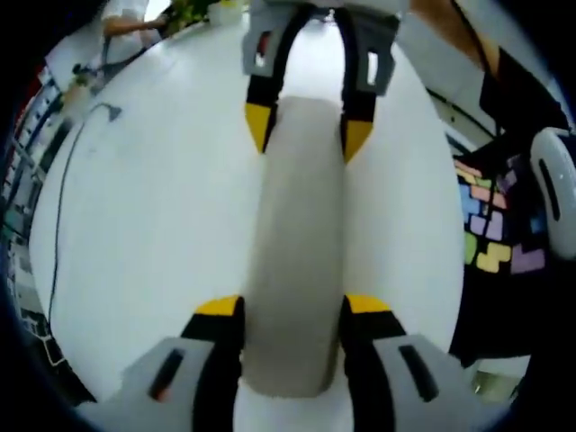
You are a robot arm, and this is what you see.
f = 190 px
Out of the point at 375,228 and the point at 402,167, which is closer in?
A) the point at 375,228
B) the point at 402,167
A
How far does the point at 160,211 lie from the point of view of this shot?
A) 0.243 m
B) 0.145 m
B
i need the depth for the point at 185,154
A) 0.169 m
B) 0.108 m
A
Camera distance of the point at 219,281?
A) 0.460 m
B) 0.125 m
C) 0.065 m
D) 0.240 m
B
Tell me the distance from the viewpoint to the point at 415,315.
A) 0.526 m
B) 0.245 m
C) 0.114 m
C
Tell me the distance from the viewpoint to the point at 360,283.
A) 0.064 m
B) 0.033 m
C) 0.017 m
D) 0.126 m
D
Not the pixel distance, the real one: how far is the point at 185,154 from the point at 415,315?
A) 0.265 m
B) 0.387 m
A
